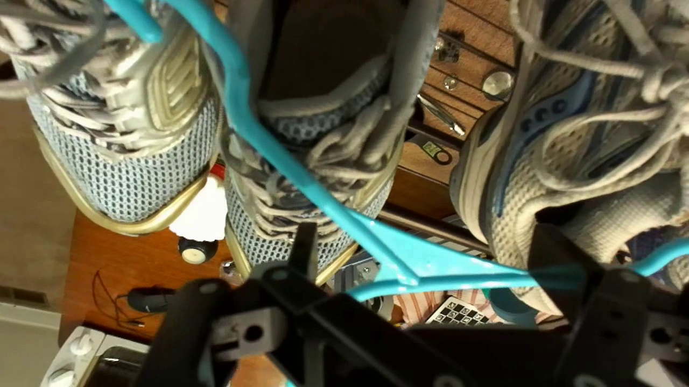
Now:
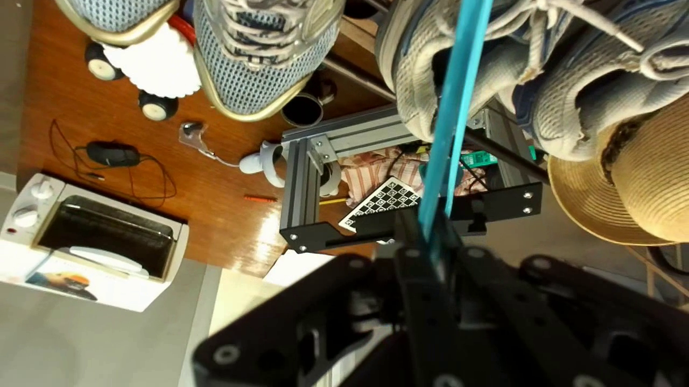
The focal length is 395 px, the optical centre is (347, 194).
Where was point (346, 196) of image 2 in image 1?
[401, 321]
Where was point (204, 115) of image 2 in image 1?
hidden
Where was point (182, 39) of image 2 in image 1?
[220, 184]
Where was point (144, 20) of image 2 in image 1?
[167, 204]
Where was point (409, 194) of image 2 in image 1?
[472, 314]
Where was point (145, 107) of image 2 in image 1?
[185, 252]
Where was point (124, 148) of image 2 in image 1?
[164, 293]
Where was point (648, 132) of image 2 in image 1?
out of view
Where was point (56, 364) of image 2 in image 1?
out of view
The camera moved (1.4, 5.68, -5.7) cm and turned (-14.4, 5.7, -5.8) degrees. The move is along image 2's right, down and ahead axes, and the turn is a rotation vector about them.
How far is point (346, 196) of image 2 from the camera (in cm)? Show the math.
Same point in image 1: (401, 321)
Lens distortion: small
Corrected for the turn = (401, 321) rotated by (14.4, -5.7, 5.8) degrees = (352, 220)
Disparity in y = 220 − 196 = 24 px
Pixels from centre = 220 − 194 = 26 px
Depth = (focal length × move down − pixels from centre × move ahead) ÷ disparity = (395 × 5.68 − 26 × (-5.7)) ÷ 24 = (2243.6 − (-148.2)) ÷ 24 = 2391.8 ÷ 24 = 99.7 cm
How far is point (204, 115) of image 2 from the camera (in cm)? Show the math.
Same point in image 1: hidden, so can't triangulate
Depth ≈ 79.9 cm
